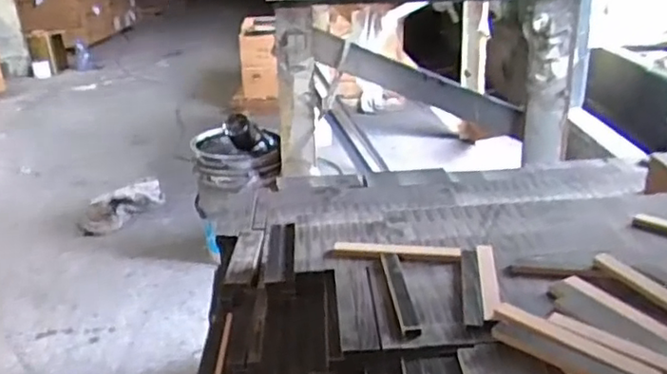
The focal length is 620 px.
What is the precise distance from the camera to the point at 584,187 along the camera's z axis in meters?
1.20

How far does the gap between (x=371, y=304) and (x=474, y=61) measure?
1946mm

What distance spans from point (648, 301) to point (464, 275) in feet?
0.71

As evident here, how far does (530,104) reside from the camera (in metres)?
1.58

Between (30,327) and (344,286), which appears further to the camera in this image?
(30,327)

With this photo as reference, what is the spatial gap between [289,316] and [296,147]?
95.5 centimetres

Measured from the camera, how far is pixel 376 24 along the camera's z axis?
2.49 m

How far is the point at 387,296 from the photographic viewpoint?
2.490ft

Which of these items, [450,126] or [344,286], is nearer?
[344,286]

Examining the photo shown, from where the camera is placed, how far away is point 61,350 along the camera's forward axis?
1.60 m

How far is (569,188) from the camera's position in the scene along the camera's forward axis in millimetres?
1201

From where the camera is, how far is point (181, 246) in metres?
2.08

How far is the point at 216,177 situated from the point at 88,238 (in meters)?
0.72

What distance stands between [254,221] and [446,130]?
1.84m

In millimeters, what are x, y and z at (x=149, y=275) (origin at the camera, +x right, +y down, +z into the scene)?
(-572, 276, 1919)

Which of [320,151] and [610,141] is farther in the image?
[320,151]

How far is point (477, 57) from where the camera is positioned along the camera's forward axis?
247.0 centimetres

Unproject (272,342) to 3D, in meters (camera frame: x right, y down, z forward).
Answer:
(-0.078, 0.198, 0.785)

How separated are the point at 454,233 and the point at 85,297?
133.9 centimetres

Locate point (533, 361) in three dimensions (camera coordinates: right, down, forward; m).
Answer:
(0.209, 0.182, 0.643)

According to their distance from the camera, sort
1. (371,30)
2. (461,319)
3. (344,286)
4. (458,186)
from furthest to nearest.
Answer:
1. (371,30)
2. (458,186)
3. (344,286)
4. (461,319)

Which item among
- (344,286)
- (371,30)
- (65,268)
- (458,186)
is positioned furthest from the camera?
(371,30)

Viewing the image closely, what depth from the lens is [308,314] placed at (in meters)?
0.77
